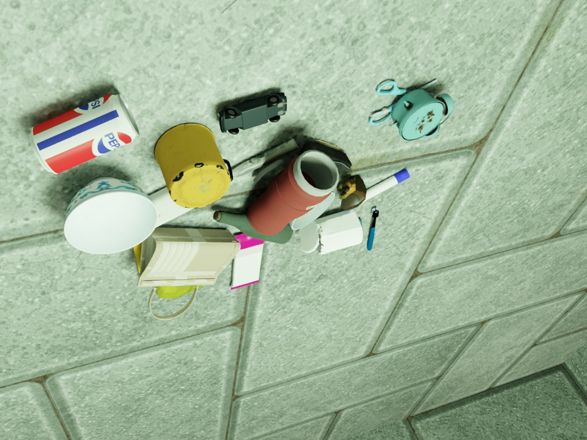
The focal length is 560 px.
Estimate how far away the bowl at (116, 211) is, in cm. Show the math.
Edges: (65, 215), (157, 215)
Physical size ≈ 14.5 cm
Size in pixels = 157 − 65 = 92 px
Depth = focal length × physical size ÷ size in pixels = 560 × 14.5 ÷ 92 = 88.3 cm
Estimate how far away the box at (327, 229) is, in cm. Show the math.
Edges: (300, 242), (362, 224)
Physical size ≈ 13.4 cm
Size in pixels = √((362 − 300)² + (242 − 224)²) = 65 px
Depth = focal length × physical size ÷ size in pixels = 560 × 13.4 ÷ 65 = 115.4 cm
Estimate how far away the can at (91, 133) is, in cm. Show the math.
Edges: (36, 154), (130, 113)
Physical size ≈ 14.0 cm
Size in pixels = √((130 − 36)² + (154 − 113)²) = 103 px
Depth = focal length × physical size ÷ size in pixels = 560 × 14.0 ÷ 103 = 76.1 cm
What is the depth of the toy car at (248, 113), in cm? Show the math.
Edges: (219, 123), (287, 102)
Physical size ≈ 10.9 cm
Size in pixels = √((287 − 219)² + (123 − 102)²) = 71 px
Depth = focal length × physical size ÷ size in pixels = 560 × 10.9 ÷ 71 = 86.0 cm
